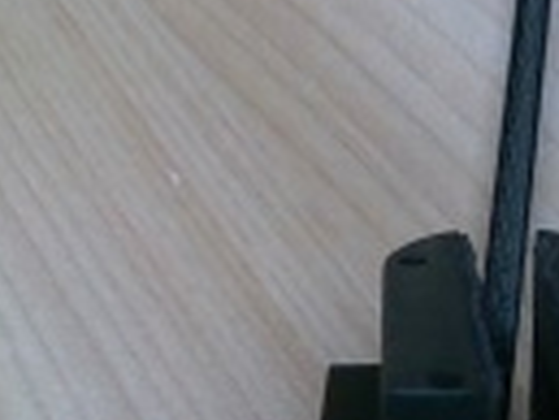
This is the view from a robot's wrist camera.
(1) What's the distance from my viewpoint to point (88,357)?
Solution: 0.129 m.
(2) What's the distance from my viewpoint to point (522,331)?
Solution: 0.100 m.
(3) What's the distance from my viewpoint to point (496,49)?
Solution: 0.133 m.
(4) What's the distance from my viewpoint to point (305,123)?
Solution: 0.135 m.
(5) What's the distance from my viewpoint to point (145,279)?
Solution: 0.131 m.
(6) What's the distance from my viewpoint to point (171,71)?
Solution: 0.141 m.
